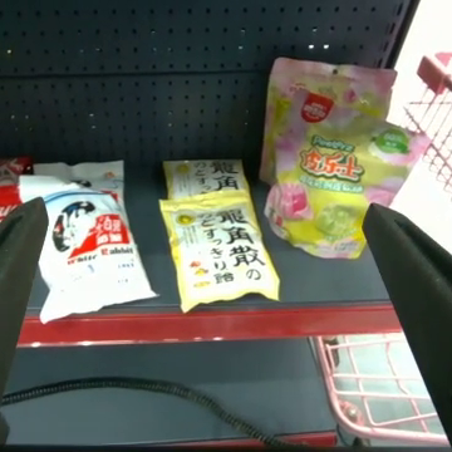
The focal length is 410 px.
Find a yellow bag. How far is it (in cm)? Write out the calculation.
Pixel: (215, 251)
Edges: (174, 259), (261, 241)
Apparent size = sqrt((261 - 174)^2 + (259 - 241)^2) = 89 px
True size ≈ 12.0 cm
Distance from the camera = focal length * true size / apparent size = 410 * 12.0 / 89 = 55.3 cm
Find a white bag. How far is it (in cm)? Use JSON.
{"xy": [84, 239], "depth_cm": 51.1}
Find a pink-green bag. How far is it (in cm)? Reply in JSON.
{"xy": [328, 163], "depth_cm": 49.9}
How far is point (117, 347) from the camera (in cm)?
87.5
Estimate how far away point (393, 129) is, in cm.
47.4
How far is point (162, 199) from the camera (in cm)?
62.8
